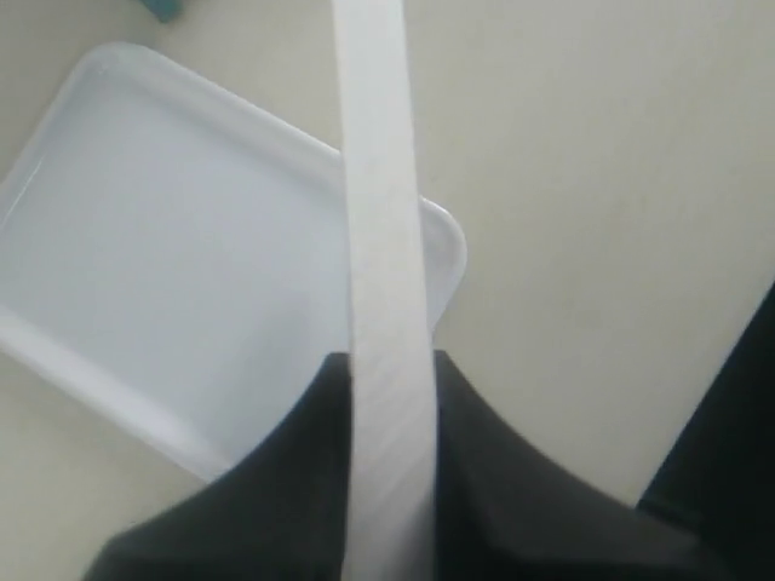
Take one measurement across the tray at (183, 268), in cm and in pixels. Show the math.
Real span: about 20.2 cm
Edge pixels: (88, 404), (269, 114)
Span in the image = sqrt((269 - 88)^2 + (404 - 114)^2) = 342 px
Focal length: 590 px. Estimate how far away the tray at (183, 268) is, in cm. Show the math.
Distance from the camera = focal length * real span / span in the image = 590 * 20.2 / 342 = 34.8 cm
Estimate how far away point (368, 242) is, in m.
0.098
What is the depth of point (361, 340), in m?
0.095
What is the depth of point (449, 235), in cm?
34.6
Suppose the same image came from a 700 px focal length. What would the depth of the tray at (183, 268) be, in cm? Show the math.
Distance from the camera = focal length * real span / span in the image = 700 * 20.2 / 342 = 41.3 cm
